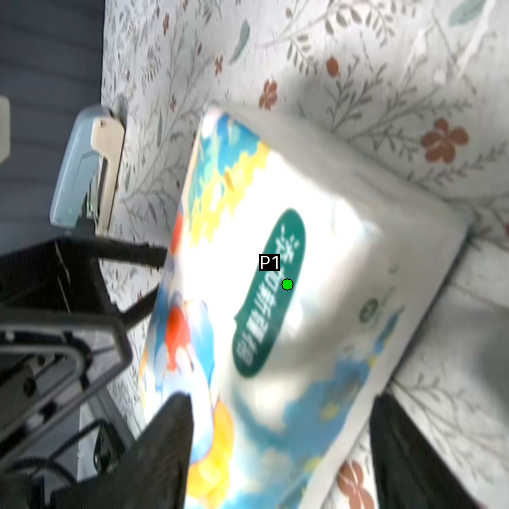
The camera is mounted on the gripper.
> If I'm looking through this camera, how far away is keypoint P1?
It's about 8.2 cm away.
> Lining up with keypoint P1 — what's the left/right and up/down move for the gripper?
The offset is 0.0 cm left and 3.7 cm up.
